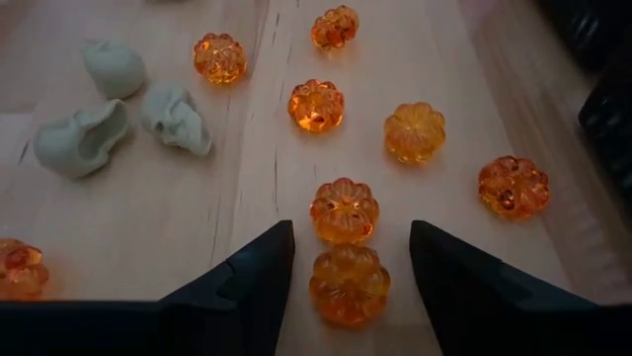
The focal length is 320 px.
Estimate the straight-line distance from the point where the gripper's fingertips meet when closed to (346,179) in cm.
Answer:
1.9

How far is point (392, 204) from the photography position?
120 mm

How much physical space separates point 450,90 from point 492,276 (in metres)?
0.104

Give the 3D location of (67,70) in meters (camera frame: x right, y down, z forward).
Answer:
(-0.117, -0.051, 0.148)

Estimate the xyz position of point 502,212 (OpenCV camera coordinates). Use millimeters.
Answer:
(67, 12, 116)

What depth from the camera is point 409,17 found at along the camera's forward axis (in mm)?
172

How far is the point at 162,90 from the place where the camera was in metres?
0.121

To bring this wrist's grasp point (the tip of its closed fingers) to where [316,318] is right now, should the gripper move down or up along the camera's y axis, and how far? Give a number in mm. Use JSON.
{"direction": "down", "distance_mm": 25}

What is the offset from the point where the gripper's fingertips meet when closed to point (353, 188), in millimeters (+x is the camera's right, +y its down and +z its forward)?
(1, -15, 2)

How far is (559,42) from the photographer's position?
0.165 meters

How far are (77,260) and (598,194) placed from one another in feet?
0.629

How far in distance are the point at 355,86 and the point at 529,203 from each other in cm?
8.5

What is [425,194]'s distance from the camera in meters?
0.122

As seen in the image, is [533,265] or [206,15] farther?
[206,15]

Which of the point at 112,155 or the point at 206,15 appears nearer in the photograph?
the point at 112,155

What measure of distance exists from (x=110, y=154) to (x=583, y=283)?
0.179 metres

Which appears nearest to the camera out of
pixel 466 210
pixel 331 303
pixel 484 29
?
pixel 331 303

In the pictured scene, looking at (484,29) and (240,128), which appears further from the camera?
(484,29)

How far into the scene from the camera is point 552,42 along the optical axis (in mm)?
164

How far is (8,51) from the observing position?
0.501 feet

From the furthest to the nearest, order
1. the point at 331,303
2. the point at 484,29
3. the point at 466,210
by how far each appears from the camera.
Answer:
the point at 484,29 → the point at 466,210 → the point at 331,303

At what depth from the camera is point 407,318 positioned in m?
0.101

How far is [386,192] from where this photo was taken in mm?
122

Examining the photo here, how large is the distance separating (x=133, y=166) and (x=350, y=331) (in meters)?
0.100

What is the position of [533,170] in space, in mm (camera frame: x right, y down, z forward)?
(79, -3, 117)

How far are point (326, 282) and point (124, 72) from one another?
118 millimetres

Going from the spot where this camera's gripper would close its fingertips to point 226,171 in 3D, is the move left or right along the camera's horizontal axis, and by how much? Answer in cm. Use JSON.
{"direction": "left", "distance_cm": 4.7}
